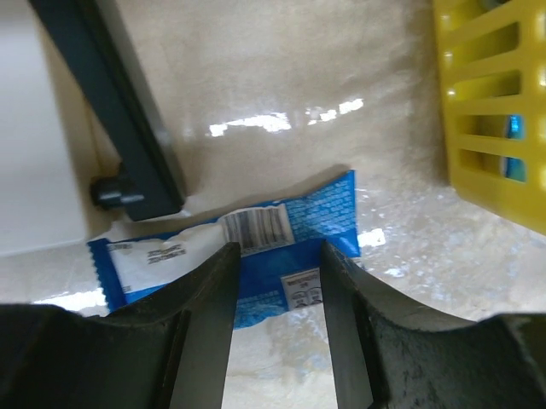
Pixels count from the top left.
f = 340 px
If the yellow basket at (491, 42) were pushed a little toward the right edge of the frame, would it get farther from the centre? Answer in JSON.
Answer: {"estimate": "yes"}
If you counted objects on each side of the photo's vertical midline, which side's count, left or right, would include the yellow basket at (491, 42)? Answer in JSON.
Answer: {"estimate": "right"}
